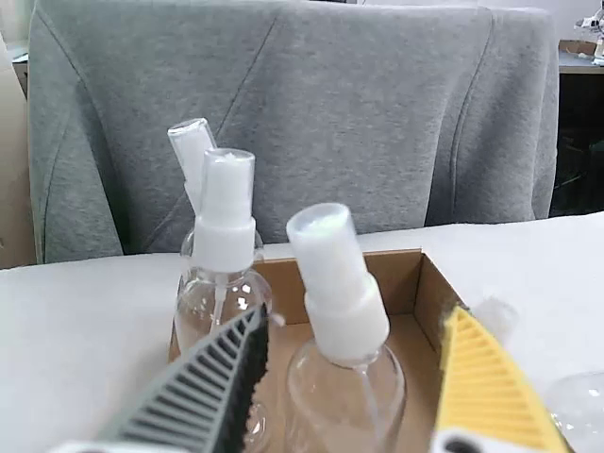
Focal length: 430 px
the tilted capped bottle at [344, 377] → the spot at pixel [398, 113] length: 286 millimetres
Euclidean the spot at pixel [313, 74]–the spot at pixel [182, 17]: 107 millimetres
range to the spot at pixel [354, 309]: 121 millimetres
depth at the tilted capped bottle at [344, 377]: 133 millimetres
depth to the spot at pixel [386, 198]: 397 millimetres
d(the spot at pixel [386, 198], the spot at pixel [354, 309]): 288 millimetres
